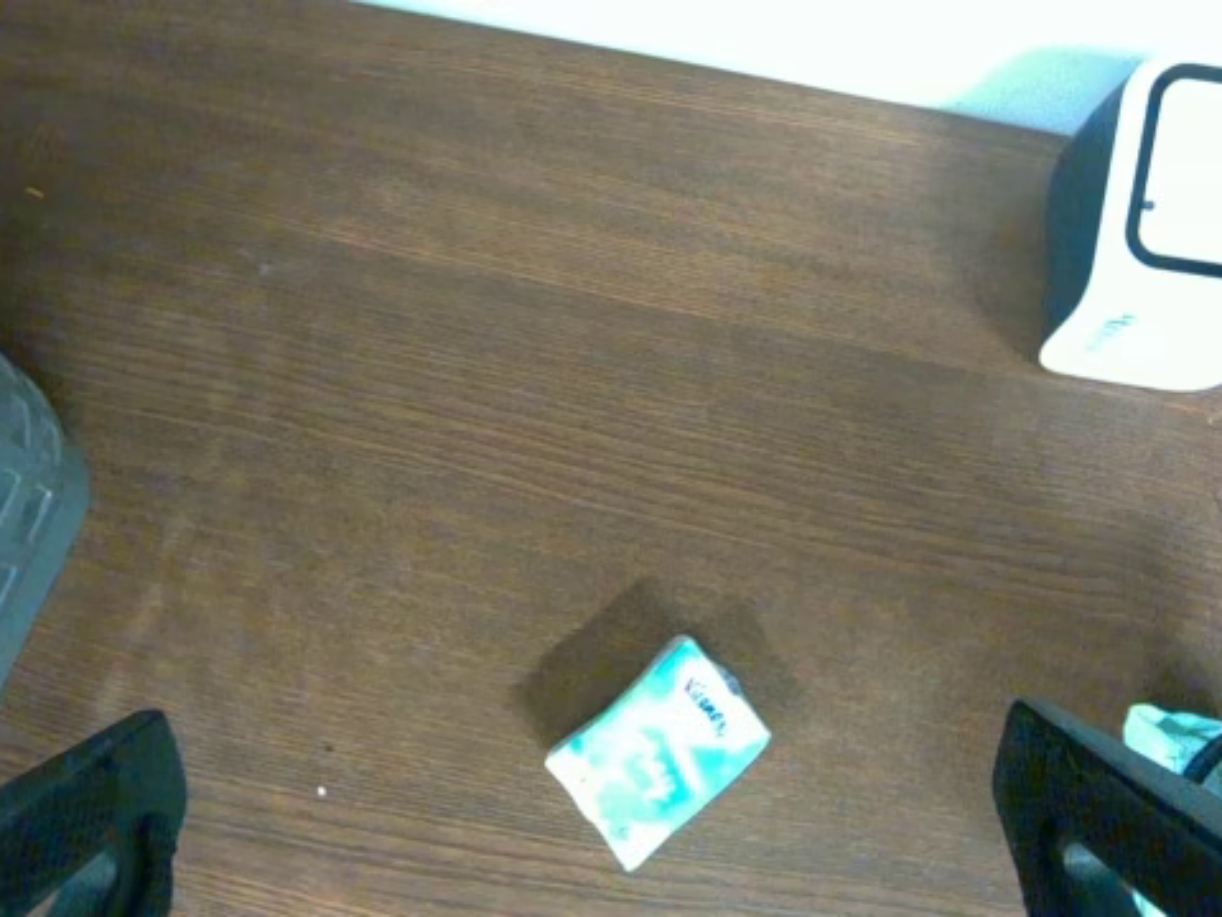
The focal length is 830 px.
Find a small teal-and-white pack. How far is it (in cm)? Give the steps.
Location: (663, 750)
Edges: (588, 816), (734, 682)
Size in the image = sqrt((734 - 588)^2 + (816 - 682)^2) = 198 px
Real size: about 7.6 cm
Depth = focal length * real size / size in the image = 830 * 7.6 / 198 = 31.9 cm
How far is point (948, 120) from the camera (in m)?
0.446
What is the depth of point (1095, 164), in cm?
36.9
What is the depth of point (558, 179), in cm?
42.6
